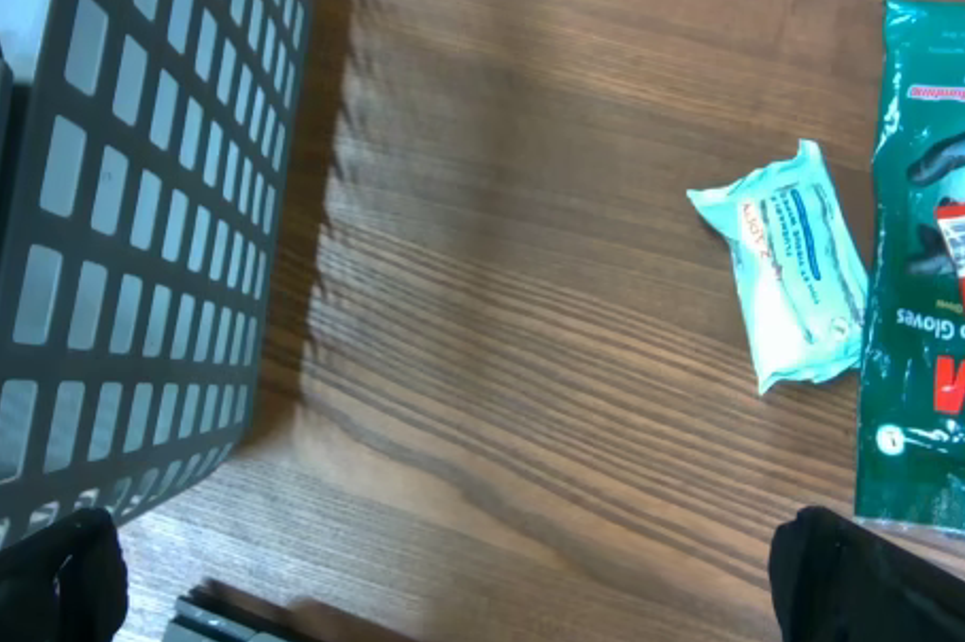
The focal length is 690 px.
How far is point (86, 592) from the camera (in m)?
0.087
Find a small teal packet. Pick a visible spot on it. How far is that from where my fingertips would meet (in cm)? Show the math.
Where the fingertips would meet: pixel (451, 545), depth ≈ 9.5 cm
Small teal packet: pixel (776, 215), depth ≈ 36.2 cm
Forward = object depth − fingertip depth = 36.2 − 9.5 = 26.7 cm
Right of the fingertips ≈ 16.9 cm
Down from the fingertips ≈ -7.9 cm
Distance = √(forward² + right² + down²) = √(26.7² + 16.9² + (-7.9)²) = 32.6 cm
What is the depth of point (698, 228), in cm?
40.4
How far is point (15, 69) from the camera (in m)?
0.167
